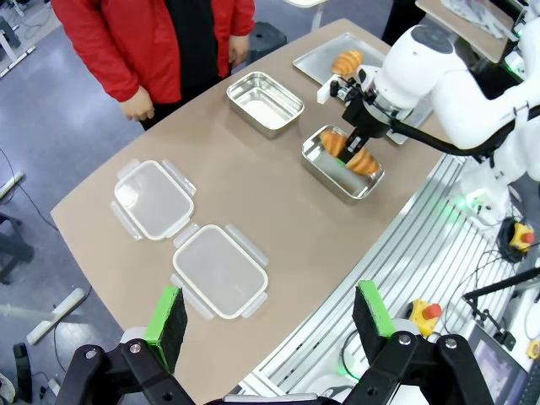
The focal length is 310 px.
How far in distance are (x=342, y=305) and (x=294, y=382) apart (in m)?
0.23

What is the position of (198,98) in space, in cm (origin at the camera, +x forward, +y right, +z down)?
(79.1, -19.5, -29.9)

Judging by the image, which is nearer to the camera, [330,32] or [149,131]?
[149,131]

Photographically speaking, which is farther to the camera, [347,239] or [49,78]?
[49,78]

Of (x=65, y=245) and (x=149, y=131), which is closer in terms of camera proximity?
(x=149, y=131)

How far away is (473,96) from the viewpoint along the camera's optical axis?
14.86 inches

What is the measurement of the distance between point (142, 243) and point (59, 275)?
124.9 cm

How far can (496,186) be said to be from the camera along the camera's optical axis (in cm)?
78.0

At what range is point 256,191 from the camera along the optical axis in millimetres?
697

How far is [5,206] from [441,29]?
171.48 inches

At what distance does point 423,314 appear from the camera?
0.68 meters

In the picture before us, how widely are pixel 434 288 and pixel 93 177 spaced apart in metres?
0.98

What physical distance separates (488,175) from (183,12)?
0.99m

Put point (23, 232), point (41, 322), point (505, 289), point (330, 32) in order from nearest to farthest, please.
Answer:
point (505, 289)
point (330, 32)
point (41, 322)
point (23, 232)

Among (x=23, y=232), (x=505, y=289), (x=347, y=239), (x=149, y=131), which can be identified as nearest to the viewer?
(x=347, y=239)

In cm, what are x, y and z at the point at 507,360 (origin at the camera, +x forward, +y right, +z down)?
(63.8, 72.0, 46.5)

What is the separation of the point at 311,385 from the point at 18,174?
2166 mm

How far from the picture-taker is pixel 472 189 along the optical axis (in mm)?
846

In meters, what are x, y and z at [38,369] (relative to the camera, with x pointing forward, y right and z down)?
(1.193, -1.309, 0.916)

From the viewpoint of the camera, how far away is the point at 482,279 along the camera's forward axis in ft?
2.62

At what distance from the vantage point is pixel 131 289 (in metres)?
0.59

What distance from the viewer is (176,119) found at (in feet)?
2.50

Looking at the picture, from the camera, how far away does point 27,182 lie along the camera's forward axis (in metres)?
1.61
